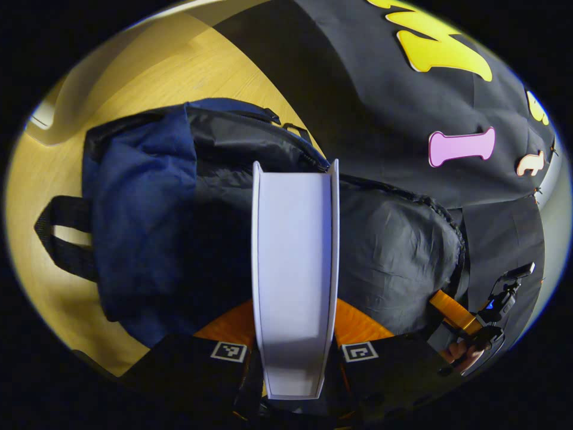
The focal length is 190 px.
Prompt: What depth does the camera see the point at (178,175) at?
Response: approximately 136 millimetres

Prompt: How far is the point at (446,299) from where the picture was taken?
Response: approximately 142 millimetres

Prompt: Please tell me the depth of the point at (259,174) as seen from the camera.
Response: approximately 93 millimetres

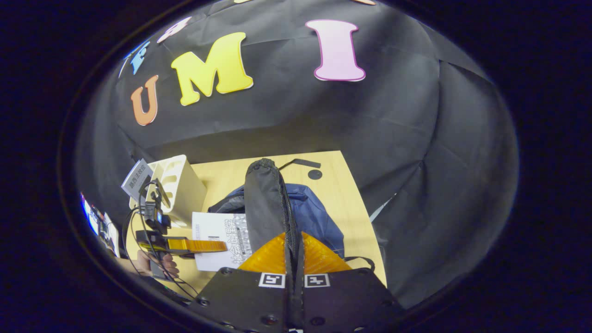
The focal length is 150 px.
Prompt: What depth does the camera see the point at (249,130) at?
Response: approximately 560 millimetres

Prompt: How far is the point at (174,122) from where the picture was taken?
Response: approximately 513 millimetres

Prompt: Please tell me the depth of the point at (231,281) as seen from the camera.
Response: approximately 58 millimetres

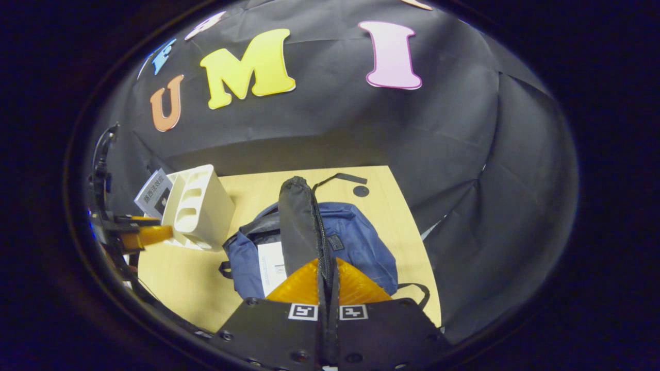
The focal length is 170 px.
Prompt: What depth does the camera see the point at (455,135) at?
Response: approximately 439 millimetres

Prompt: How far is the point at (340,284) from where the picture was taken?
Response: approximately 100 millimetres

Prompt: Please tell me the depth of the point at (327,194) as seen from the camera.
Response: approximately 588 millimetres

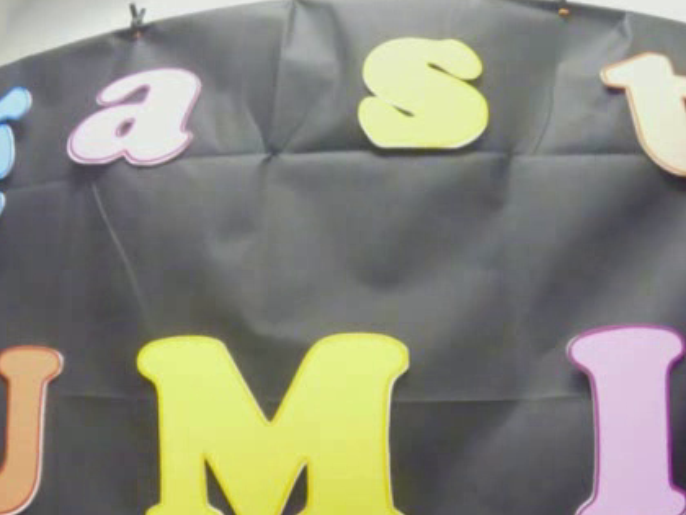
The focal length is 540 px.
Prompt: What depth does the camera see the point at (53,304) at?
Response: approximately 709 millimetres

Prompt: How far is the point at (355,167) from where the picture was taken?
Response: approximately 725 millimetres

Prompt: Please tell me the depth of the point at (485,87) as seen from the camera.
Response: approximately 758 millimetres

